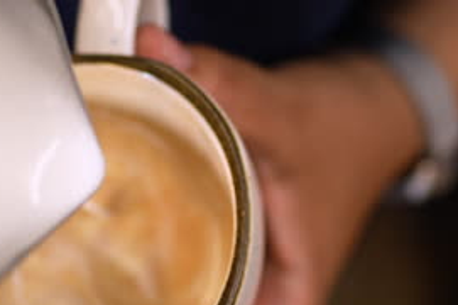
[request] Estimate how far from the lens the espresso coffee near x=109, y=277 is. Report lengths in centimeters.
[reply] 30.7 cm.
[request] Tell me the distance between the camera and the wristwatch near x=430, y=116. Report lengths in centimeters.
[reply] 42.9 cm.
